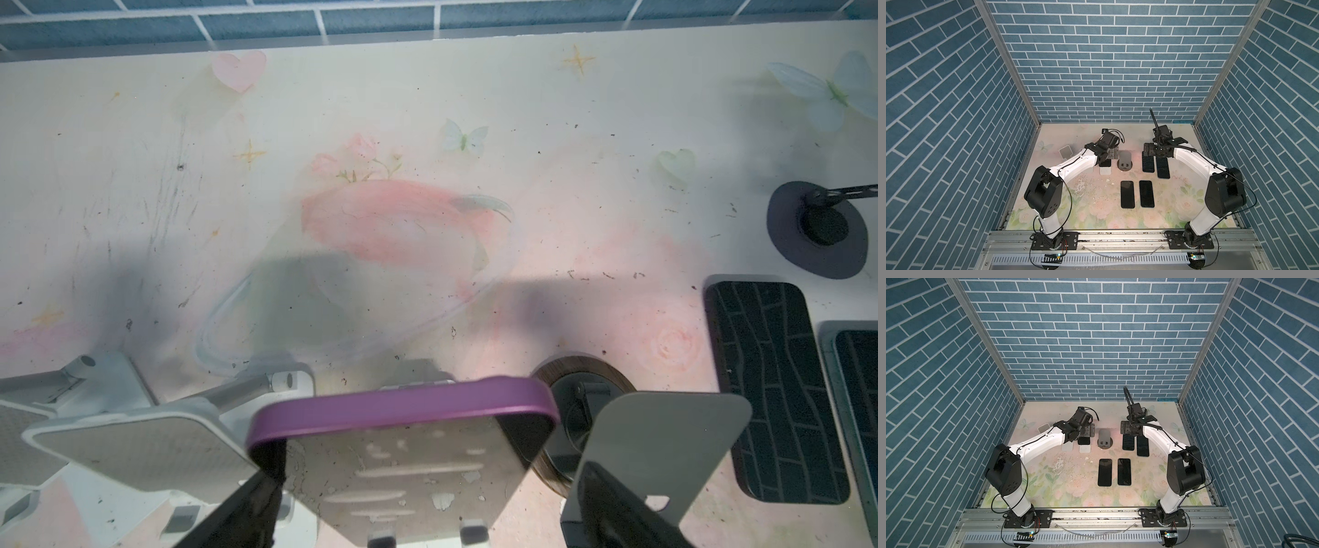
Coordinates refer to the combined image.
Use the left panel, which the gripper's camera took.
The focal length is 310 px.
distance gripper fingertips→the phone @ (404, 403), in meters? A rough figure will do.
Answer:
0.04 m away.
